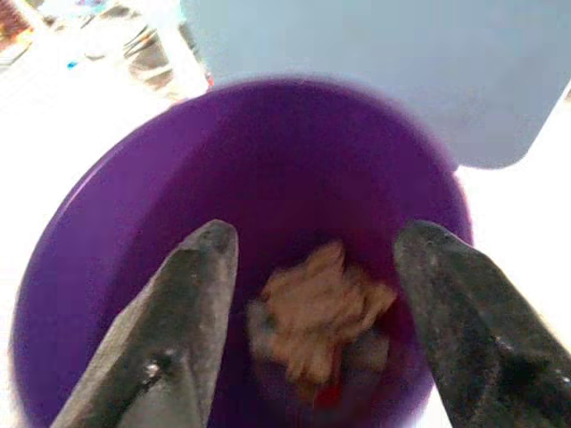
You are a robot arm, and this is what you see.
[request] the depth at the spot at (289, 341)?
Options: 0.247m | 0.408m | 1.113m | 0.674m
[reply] 0.408m
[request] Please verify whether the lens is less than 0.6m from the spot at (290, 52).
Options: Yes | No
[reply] Yes
